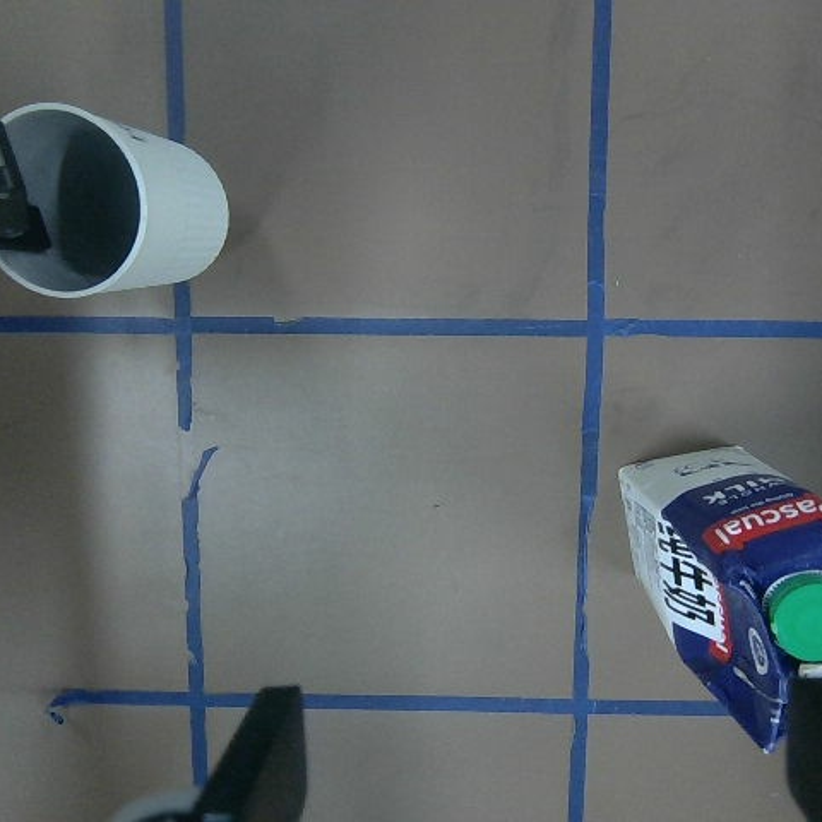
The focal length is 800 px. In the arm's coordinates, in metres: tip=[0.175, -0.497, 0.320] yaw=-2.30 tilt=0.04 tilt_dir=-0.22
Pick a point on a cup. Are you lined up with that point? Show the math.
Cup: pixel (110, 209)
Going straight down, the gripper lands at: (512, 464)
Gap right in the picture ≈ -0.219 m
Gap up in the picture ≈ 0.150 m
Picture right, in the arm's axes = (cos(yaw), sin(yaw)) = (cos(-2.30), sin(-2.30)) = (-0.666, -0.746)
Picture up, in the arm's axes = (-sin(yaw), cos(yaw)) = (0.746, -0.666)
Move = gap right × picture right + gap up × picture up = -0.219 × (-0.666, -0.746) + 0.150 × (0.746, -0.666) = (0.258, 0.063) m
Target = tip + move = (0.175, -0.497) + (0.258, 0.063) = (0.433, -0.434) m
Length of the move = √(0.258² + 0.063²) = 0.266 m
Lined up (within 0.02 m)? 0.266 ≥ 0.02, so no
